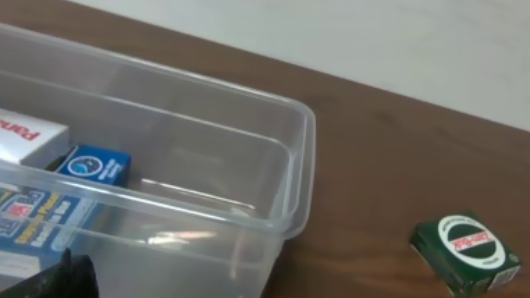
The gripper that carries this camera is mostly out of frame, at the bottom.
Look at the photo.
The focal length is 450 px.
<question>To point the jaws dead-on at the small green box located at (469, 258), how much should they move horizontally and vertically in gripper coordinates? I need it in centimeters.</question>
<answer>11.2 to the right and 15.6 down</answer>
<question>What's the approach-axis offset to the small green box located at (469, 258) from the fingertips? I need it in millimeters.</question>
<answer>196</answer>
